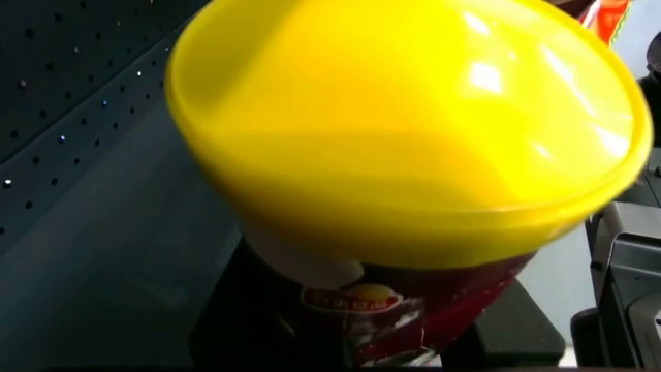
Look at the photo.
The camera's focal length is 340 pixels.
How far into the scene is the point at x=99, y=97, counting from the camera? Approximately 29.5 centimeters.
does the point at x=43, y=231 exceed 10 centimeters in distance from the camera Yes.
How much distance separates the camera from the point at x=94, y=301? Approximately 22.9 centimeters.
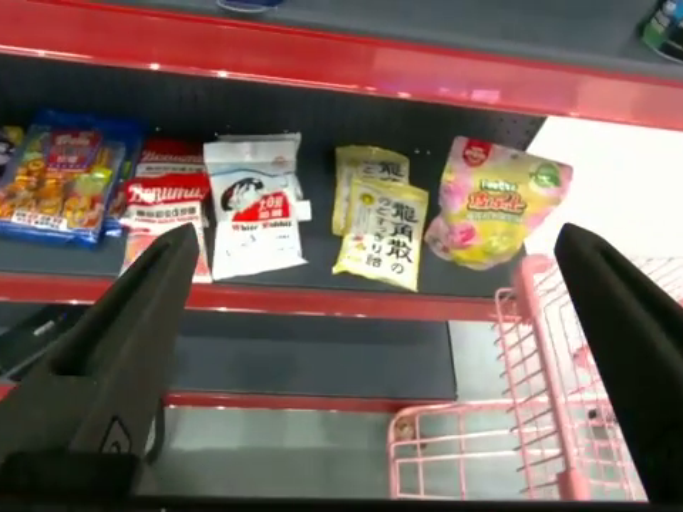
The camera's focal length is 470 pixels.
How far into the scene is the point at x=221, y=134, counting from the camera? Approximately 82.8 centimeters.
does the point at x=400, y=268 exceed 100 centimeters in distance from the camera No.
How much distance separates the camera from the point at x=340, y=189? Approximately 79.3 centimeters.
